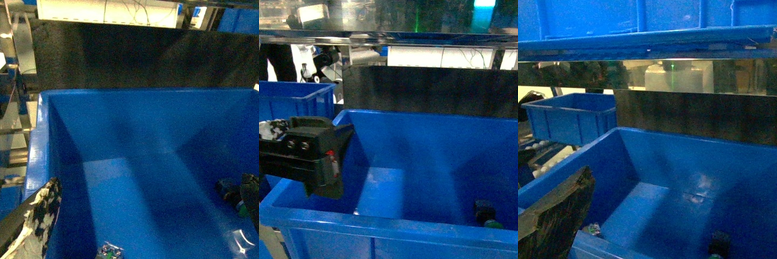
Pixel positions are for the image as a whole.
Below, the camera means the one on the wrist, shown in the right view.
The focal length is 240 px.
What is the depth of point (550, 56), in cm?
35.1
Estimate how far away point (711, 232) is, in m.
0.516
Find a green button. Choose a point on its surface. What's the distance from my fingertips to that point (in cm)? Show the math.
Where the fingertips would meet: at (691, 173), depth ~ 10.1 cm
Green button: at (718, 242), depth ~ 45.5 cm
Ahead = object depth - fingertip depth = 45.5 - 10.1 = 35.4 cm
Right of the fingertips ~ 8.5 cm
Down from the fingertips ~ 21.4 cm
Total distance = sqrt(ahead**2 + right**2 + down**2) = sqrt(35.4**2 + 8.5**2 + 21.4**2) = 42.2 cm
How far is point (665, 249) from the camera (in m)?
0.488
